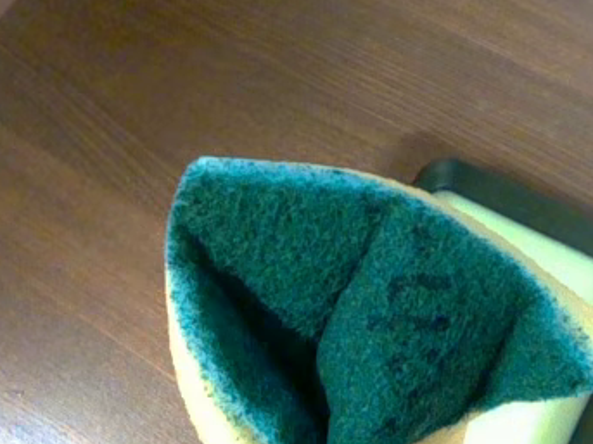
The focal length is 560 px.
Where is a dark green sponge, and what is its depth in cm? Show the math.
Location: (369, 325)
Endpoints: (208, 376), (471, 233)
Apparent size = sqrt((471 - 208)^2 + (376 - 233)^2) = 299 px
True size ≈ 4.6 cm
Depth = focal length * true size / apparent size = 560 * 4.6 / 299 = 8.6 cm
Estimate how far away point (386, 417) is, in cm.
8.3
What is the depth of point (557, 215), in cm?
42.5
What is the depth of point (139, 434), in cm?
41.5
